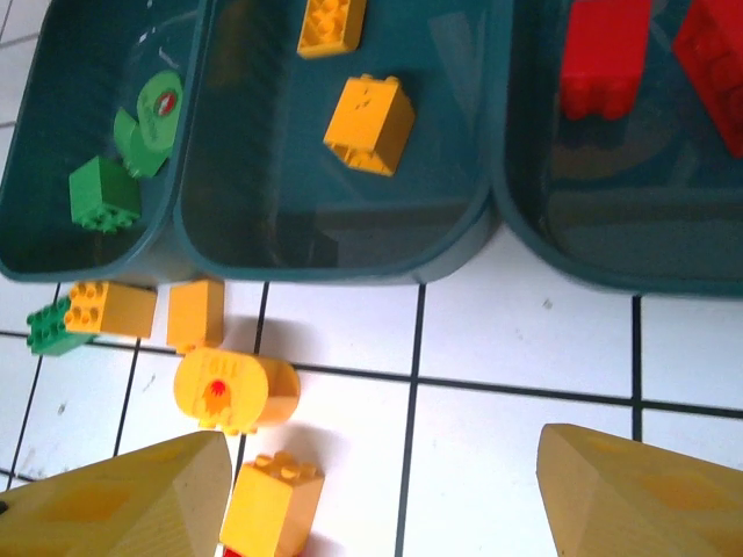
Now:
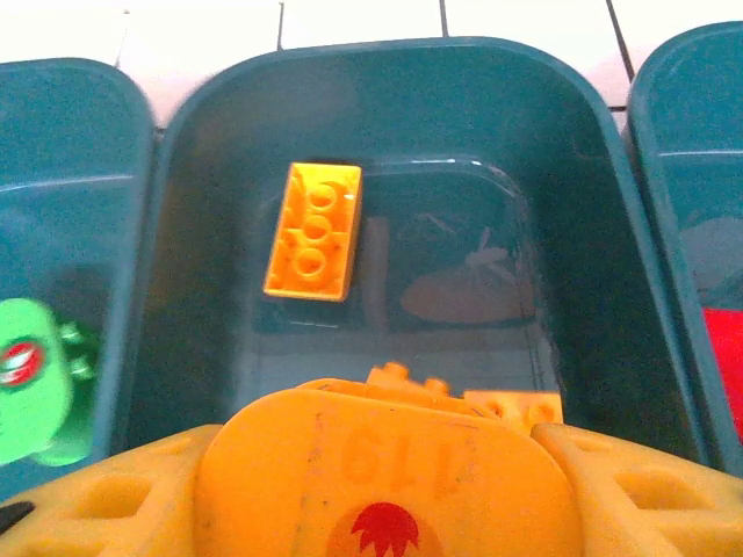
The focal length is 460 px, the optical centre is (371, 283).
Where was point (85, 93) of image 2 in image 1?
out of view
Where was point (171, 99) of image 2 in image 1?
out of view
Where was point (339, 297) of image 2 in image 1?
[337, 48]
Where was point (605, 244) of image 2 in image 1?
out of view
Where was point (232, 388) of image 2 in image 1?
[279, 119]
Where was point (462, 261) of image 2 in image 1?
[435, 19]
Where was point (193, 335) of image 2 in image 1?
[249, 77]
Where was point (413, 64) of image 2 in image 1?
out of view
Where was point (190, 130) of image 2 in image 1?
out of view
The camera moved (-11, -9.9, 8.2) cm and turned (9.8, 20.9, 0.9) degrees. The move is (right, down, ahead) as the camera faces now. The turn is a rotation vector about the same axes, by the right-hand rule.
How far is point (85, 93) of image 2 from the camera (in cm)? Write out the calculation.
Same point in image 1: out of view, so can't triangulate
Depth: about 18.5 cm
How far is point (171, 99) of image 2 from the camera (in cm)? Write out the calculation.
Same point in image 1: out of view, so can't triangulate
Depth: about 26.1 cm
